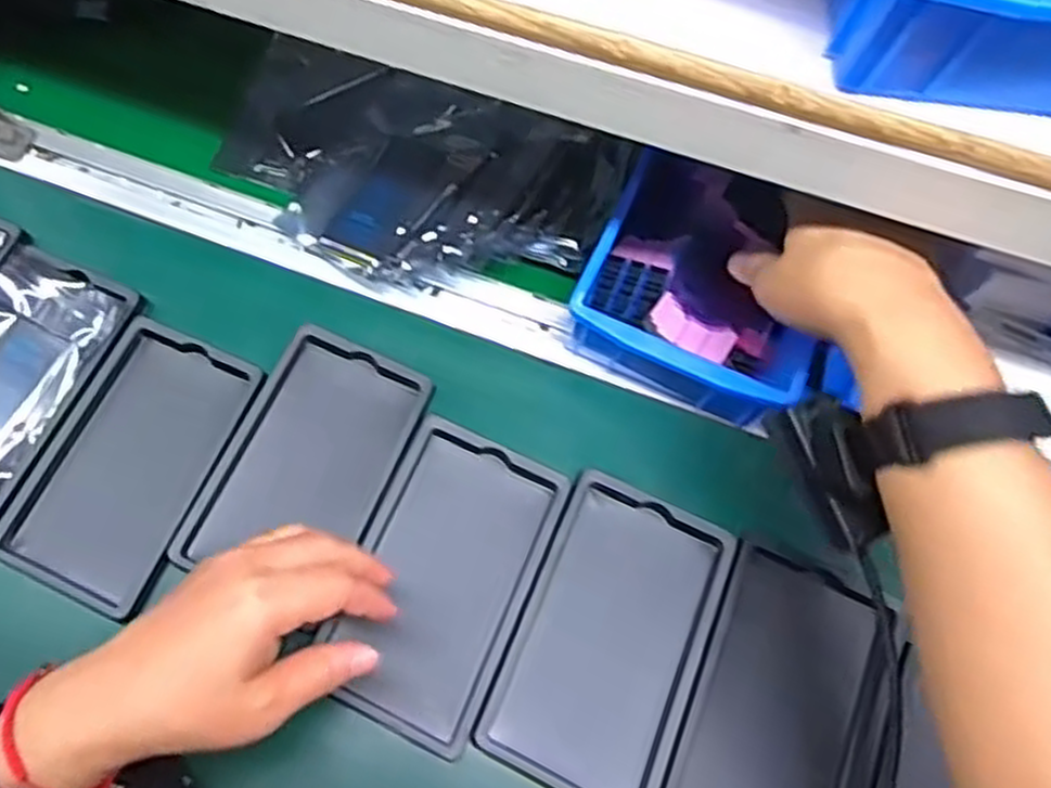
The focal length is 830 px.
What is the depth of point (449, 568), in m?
0.446
